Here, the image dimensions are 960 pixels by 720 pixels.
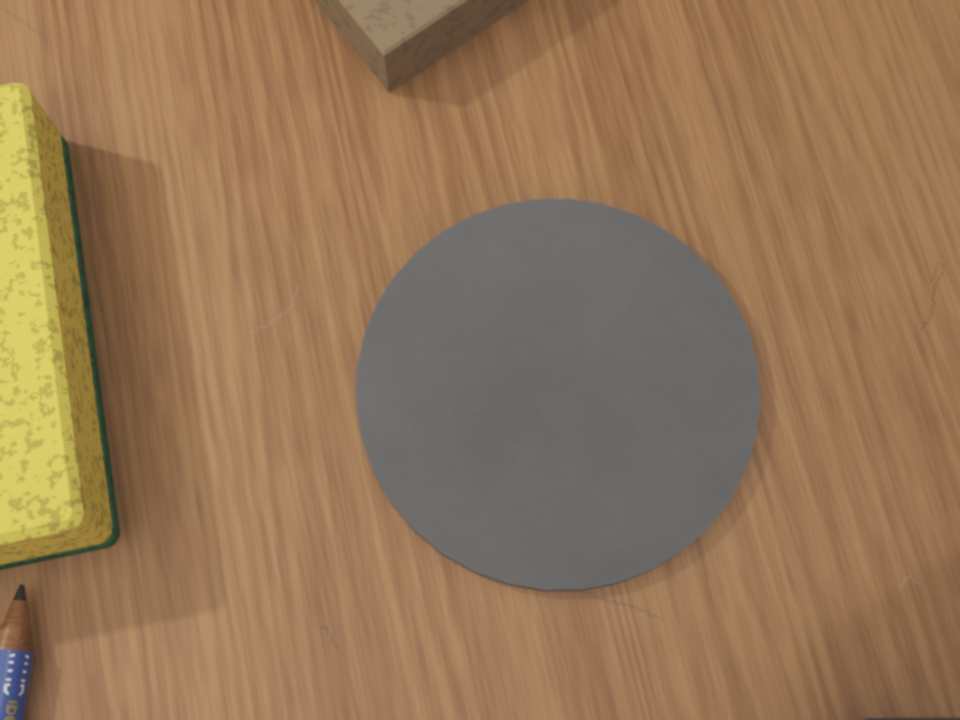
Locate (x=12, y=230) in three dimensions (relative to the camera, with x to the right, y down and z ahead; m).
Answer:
(-0.110, -0.030, 0.299)

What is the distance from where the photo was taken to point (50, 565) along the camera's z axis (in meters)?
0.31

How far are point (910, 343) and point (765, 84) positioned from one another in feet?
0.26

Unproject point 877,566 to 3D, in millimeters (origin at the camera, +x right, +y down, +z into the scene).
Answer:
(97, 51, 311)

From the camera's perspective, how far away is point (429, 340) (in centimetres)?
32.2

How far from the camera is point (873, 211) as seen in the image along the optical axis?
33.6cm

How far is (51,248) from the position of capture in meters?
0.30

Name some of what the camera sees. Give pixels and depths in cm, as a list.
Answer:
- coaster [557,394]: 31.8 cm

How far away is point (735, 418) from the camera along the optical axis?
1.039 ft

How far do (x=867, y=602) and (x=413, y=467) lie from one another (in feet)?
0.38

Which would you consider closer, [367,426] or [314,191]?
[367,426]

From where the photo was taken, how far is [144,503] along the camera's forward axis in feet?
1.03

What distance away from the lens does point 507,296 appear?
32.5 cm

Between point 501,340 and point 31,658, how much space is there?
13.6 cm

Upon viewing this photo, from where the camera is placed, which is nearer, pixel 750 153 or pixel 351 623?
pixel 351 623

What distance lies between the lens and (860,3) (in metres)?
0.35

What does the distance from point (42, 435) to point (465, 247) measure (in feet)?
0.37
